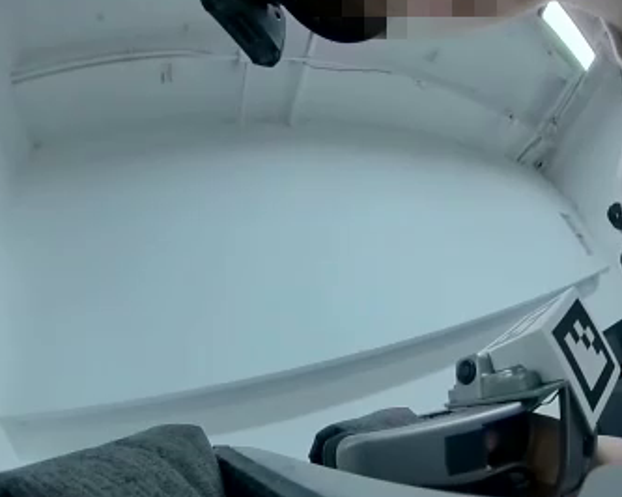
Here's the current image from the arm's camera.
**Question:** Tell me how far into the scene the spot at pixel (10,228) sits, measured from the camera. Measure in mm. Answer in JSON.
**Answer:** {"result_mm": 862}

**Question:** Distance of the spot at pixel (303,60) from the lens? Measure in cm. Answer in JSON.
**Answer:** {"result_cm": 181.6}

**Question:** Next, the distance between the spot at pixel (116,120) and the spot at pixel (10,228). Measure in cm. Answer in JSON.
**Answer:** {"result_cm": 100.3}

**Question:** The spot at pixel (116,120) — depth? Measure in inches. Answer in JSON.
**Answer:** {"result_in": 60.2}

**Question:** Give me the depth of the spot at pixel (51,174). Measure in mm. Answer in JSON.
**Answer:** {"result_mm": 1154}

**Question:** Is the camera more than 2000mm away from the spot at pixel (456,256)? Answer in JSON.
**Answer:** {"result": false}

